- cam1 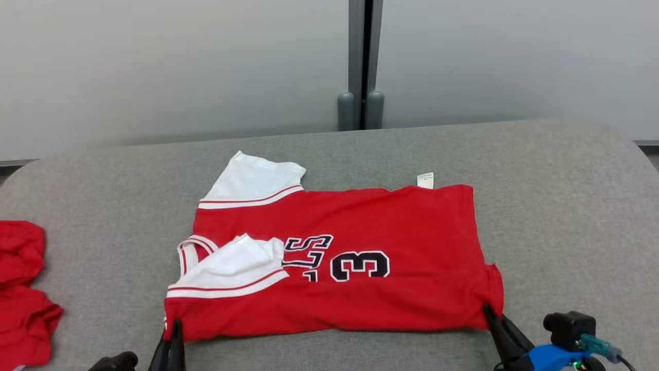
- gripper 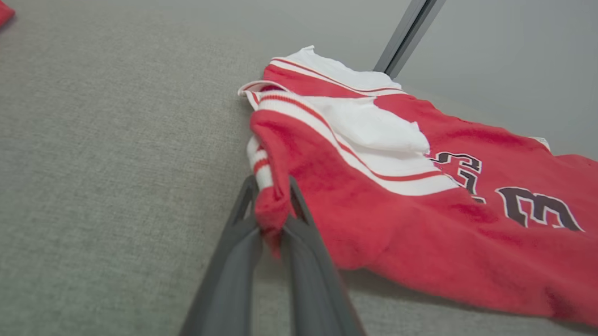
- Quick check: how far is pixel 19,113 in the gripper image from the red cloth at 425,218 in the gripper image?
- 25.2 centimeters
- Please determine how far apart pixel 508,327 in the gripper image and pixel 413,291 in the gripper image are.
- 6.2 centimeters
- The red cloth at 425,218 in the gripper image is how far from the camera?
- 16.6 centimeters
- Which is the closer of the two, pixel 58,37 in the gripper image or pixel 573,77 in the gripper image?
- pixel 58,37 in the gripper image
